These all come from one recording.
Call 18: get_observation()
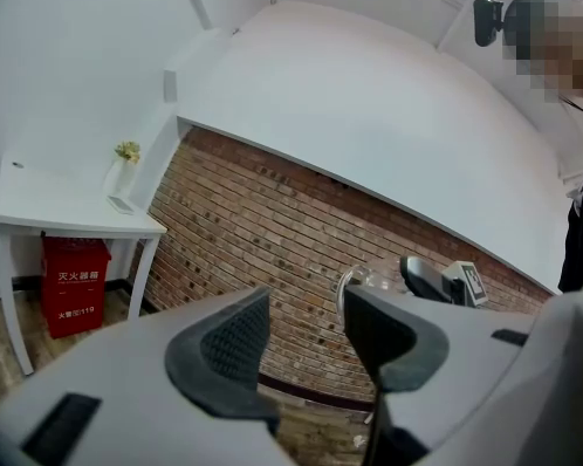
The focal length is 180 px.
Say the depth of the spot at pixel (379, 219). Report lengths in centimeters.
101.0 cm
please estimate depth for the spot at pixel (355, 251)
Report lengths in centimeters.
102.6 cm
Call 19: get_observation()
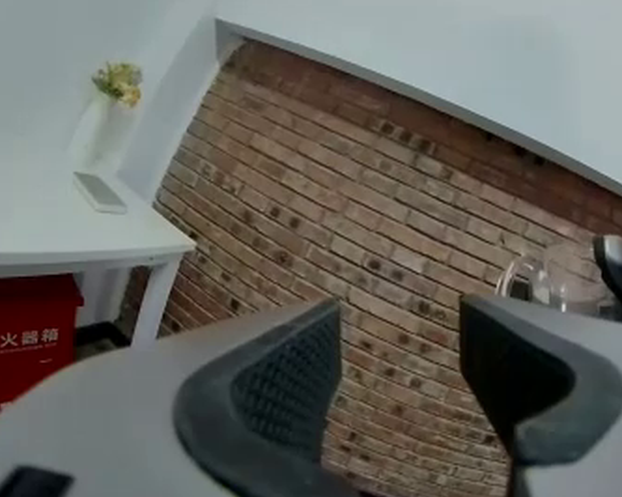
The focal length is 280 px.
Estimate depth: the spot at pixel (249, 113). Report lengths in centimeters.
98.6 cm
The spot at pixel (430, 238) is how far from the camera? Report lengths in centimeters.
82.1 cm
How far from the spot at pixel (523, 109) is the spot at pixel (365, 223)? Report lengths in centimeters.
59.5 cm
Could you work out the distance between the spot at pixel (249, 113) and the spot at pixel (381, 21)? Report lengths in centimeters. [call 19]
57.4 cm
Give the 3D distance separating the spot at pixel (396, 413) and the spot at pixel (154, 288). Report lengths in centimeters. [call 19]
83.2 cm
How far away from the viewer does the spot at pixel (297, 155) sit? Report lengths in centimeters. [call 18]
90.7 cm
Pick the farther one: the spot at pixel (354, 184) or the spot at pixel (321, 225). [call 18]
the spot at pixel (321, 225)
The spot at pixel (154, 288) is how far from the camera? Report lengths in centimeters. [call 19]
84.5 cm
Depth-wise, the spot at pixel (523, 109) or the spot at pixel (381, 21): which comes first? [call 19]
the spot at pixel (523, 109)
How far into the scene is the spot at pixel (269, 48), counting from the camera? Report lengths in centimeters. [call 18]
90.7 cm
